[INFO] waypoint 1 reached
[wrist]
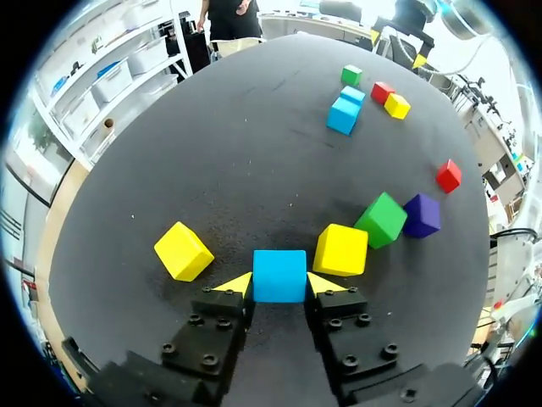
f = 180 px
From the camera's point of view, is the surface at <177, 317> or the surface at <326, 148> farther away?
the surface at <326, 148>
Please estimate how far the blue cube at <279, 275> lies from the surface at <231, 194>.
9.0 cm
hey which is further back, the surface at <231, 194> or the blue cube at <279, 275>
the surface at <231, 194>
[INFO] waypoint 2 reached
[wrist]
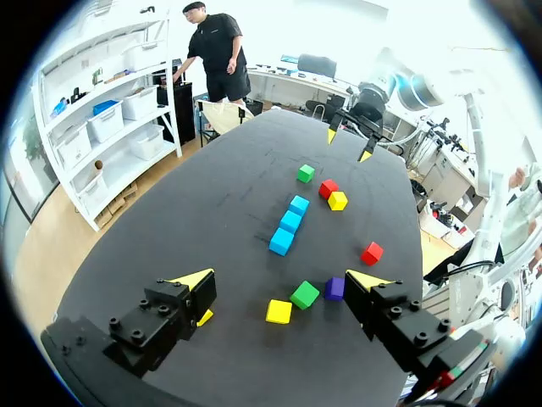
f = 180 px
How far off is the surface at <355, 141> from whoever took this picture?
68.6 cm
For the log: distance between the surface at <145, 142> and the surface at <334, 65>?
275.8 cm
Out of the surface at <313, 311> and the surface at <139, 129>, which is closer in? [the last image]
the surface at <313, 311>
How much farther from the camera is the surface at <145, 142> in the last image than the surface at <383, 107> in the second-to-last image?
89.7 cm
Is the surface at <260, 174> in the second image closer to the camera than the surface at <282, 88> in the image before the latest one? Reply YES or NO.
NO
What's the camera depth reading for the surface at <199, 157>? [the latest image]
44.7 cm
